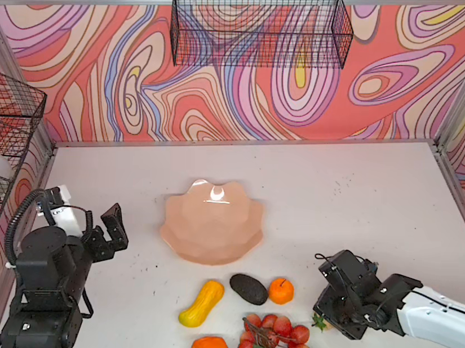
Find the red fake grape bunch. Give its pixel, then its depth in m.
(271, 346), 0.822 m
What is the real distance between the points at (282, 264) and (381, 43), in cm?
61.1
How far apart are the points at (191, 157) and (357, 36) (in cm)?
56.8
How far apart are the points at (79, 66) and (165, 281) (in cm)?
59.9
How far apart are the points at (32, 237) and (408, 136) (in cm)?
113.4
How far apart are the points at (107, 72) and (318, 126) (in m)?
0.620
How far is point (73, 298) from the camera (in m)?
0.573
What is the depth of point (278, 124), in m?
1.240
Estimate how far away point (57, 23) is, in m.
0.987
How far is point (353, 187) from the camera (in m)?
1.144
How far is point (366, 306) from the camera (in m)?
0.641
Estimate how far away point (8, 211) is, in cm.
76.9
